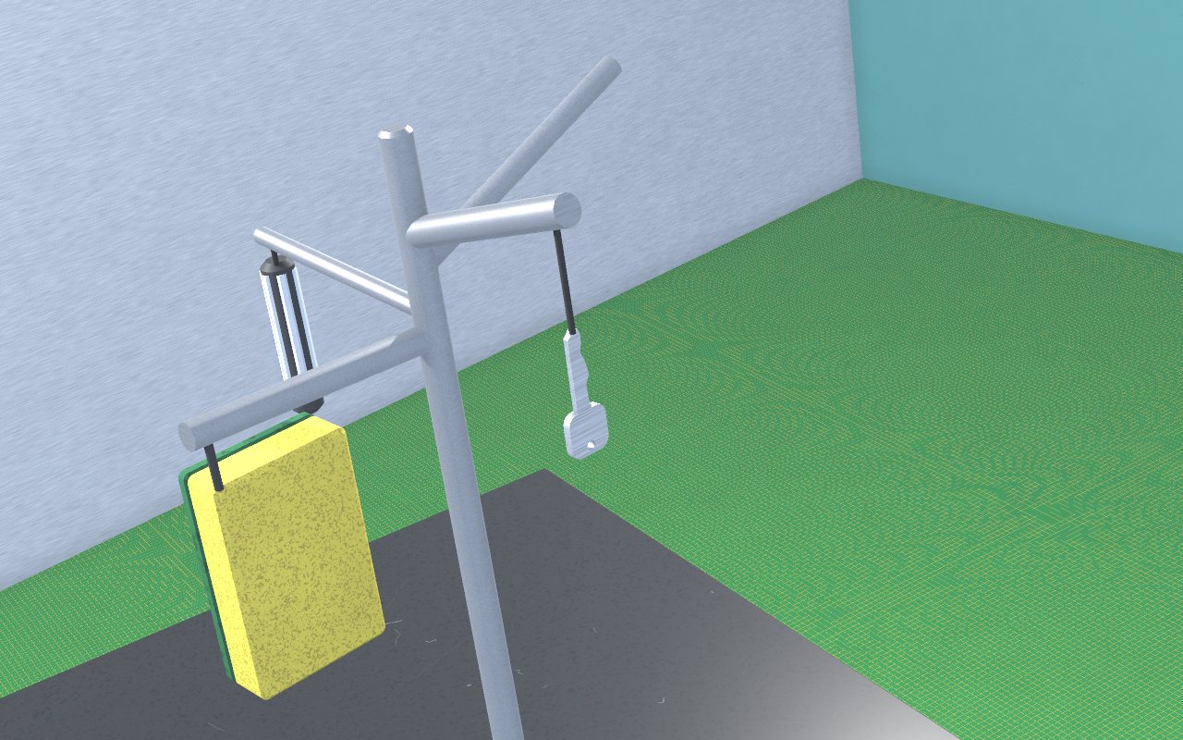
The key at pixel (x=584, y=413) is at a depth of 77.5 cm.
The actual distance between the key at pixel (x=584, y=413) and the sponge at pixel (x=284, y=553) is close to 13.8 cm.
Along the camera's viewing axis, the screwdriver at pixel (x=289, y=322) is 92.0 cm out.
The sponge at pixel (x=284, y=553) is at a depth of 80.7 cm.
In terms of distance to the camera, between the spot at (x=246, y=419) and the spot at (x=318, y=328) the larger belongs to the spot at (x=318, y=328).
